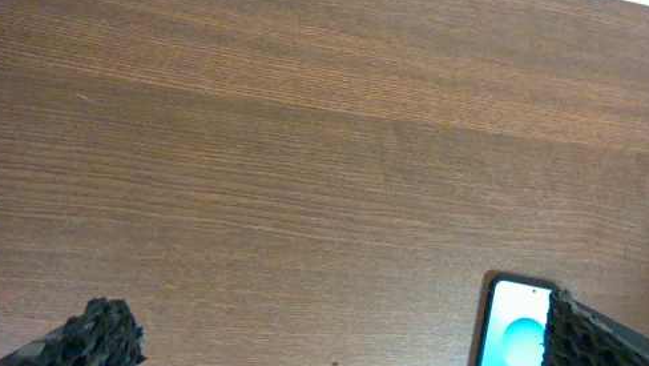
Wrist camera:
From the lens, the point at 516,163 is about 37.3 cm away.
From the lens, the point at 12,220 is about 31.2 cm away.
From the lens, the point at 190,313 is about 32.7 cm away.
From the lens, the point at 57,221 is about 31.7 cm away.
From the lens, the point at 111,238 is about 32.2 cm away.
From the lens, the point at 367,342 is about 34.5 cm away.
